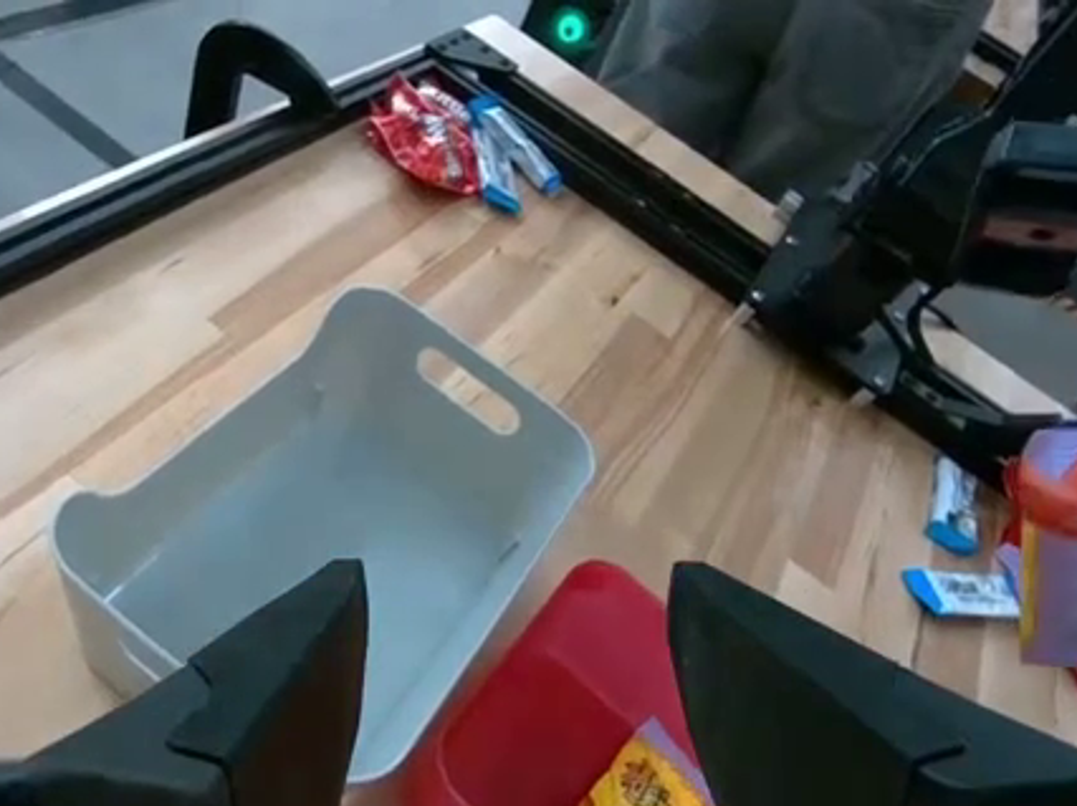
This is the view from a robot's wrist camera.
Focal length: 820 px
### Wider than 3.8 centimetres? I mean the red candy packet @ (415,130). Reply YES or NO.
YES.

### What depth would a depth sensor at the camera report for the red candy packet @ (415,130) in cm? Write numbers in words.
Fifty-eight centimetres.

